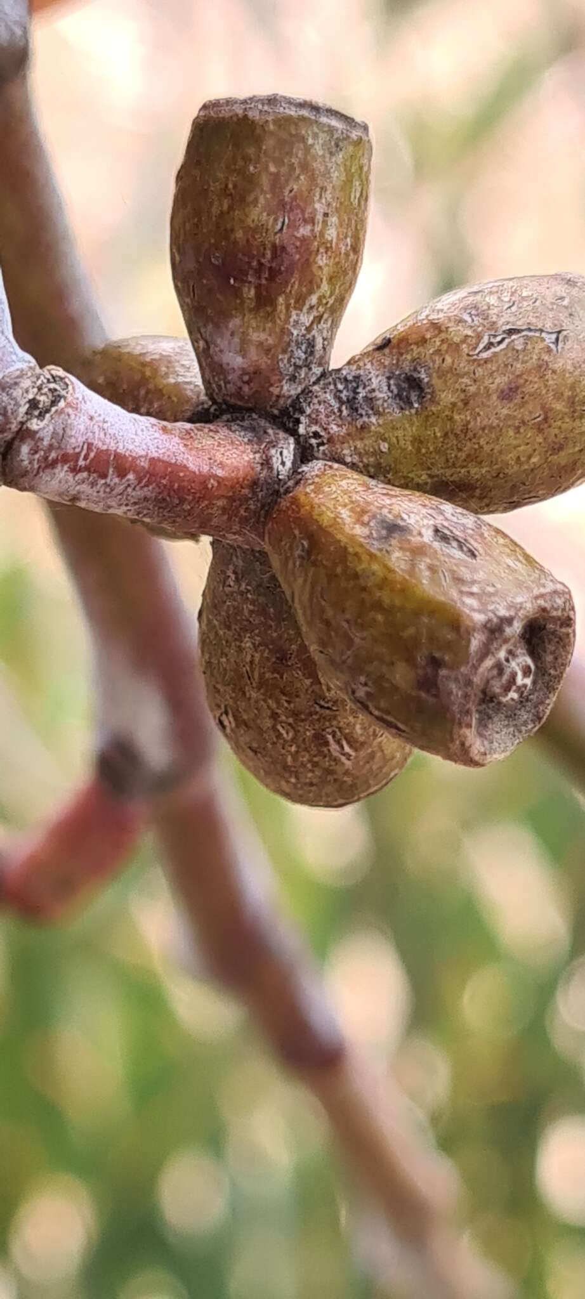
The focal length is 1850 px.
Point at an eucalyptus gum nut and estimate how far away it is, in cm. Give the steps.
Pixel: (267, 240)
Edges: (251, 404), (282, 97)
Size in pixels = sqrt((282 - 251)**2 + (404 - 97)**2) = 309 px
True size ~ 1.3 cm
Distance = focal length * true size / size in pixels = 1850 * 1.3 / 309 = 7.8 cm
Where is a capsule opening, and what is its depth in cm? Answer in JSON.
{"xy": [521, 686], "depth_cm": 6.9}
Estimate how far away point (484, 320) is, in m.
0.078
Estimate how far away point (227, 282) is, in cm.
7.7
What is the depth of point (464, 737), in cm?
6.8
